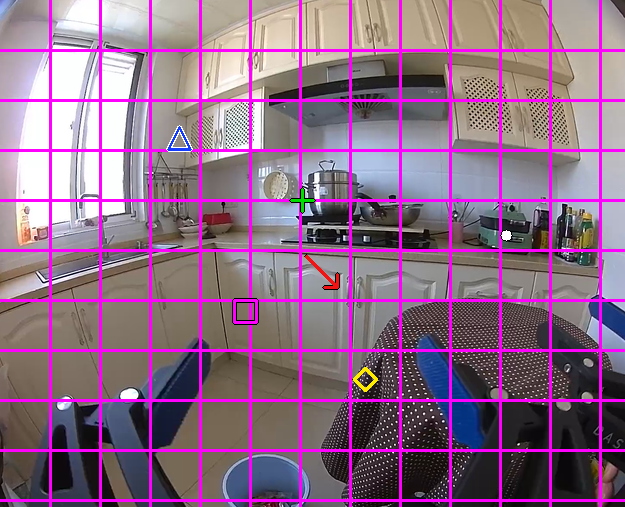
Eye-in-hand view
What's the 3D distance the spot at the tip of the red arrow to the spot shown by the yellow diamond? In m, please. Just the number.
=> 0.71
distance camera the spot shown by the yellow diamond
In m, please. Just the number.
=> 0.49
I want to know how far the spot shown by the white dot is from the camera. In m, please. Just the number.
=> 0.94
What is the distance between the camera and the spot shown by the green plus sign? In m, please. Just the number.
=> 1.81
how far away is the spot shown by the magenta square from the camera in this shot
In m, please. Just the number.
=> 1.45
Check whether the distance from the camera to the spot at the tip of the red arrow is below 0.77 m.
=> No
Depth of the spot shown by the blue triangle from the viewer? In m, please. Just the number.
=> 1.73
